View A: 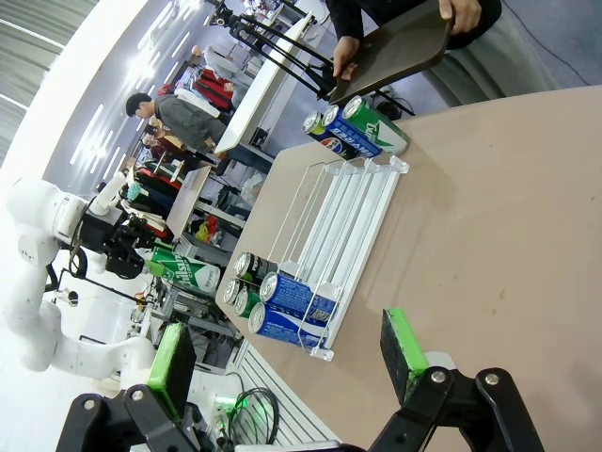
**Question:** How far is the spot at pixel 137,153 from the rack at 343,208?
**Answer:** 4.418 metres

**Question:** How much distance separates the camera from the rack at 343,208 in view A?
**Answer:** 0.709 metres

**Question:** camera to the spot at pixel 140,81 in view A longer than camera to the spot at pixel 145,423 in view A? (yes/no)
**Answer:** yes

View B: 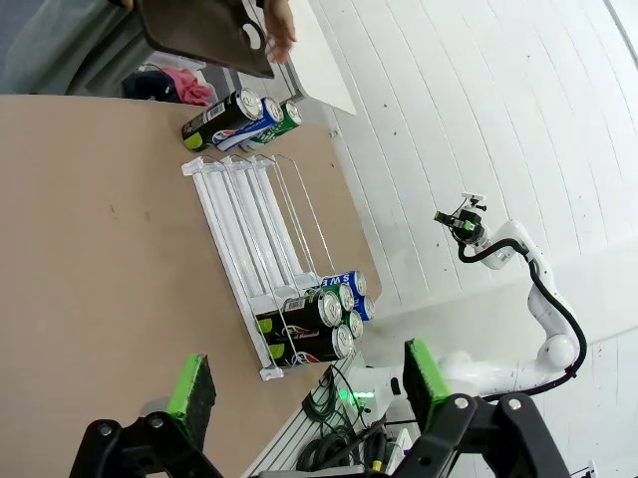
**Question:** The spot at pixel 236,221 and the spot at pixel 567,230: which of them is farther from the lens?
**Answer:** the spot at pixel 567,230

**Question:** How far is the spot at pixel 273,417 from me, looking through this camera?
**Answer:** 0.568 metres

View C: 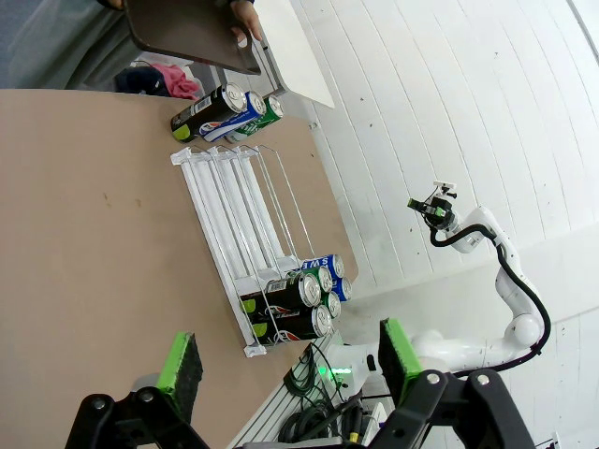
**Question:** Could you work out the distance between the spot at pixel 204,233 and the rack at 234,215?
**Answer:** 0.092 metres

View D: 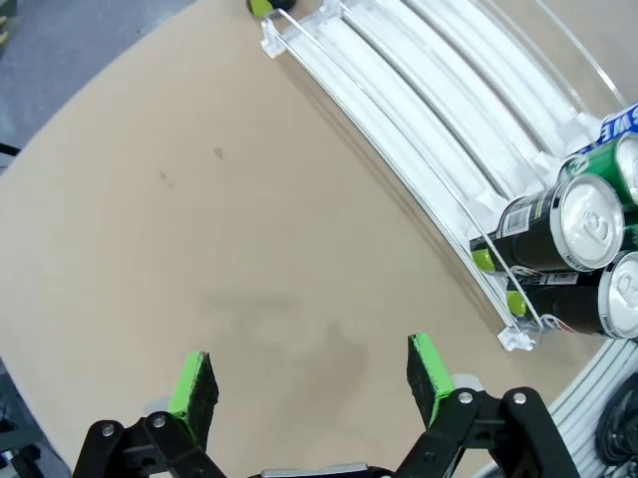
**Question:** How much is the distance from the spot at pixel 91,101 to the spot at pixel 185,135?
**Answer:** 0.136 metres

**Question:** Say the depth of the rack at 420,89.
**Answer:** 0.316 metres

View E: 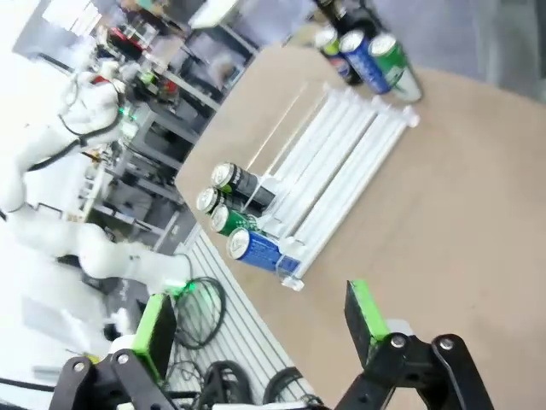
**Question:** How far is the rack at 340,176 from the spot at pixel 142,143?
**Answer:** 2.271 metres

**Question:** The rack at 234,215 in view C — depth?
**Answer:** 0.643 metres

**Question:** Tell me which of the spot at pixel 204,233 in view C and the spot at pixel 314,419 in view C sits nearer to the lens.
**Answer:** the spot at pixel 204,233 in view C

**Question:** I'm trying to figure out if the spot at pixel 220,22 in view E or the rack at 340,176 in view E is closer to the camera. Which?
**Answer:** the rack at 340,176 in view E

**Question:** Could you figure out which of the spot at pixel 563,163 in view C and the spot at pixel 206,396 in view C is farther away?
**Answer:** the spot at pixel 563,163 in view C

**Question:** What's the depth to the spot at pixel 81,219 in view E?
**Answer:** 2.332 metres

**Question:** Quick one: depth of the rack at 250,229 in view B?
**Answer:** 0.650 metres

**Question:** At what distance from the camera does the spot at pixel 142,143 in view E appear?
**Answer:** 2.409 metres

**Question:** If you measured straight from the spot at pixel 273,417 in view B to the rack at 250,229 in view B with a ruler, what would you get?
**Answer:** 0.335 metres

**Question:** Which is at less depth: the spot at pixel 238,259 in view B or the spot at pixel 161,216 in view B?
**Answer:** the spot at pixel 161,216 in view B

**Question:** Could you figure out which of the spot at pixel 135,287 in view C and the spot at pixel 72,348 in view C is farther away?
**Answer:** the spot at pixel 135,287 in view C

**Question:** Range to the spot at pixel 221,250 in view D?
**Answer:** 0.310 metres

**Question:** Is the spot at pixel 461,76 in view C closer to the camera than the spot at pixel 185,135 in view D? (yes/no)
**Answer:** no

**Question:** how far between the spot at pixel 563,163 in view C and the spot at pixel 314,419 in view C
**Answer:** 1.972 metres

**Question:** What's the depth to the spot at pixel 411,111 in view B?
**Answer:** 2.023 metres

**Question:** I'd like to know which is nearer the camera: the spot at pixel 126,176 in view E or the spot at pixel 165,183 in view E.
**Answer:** the spot at pixel 126,176 in view E

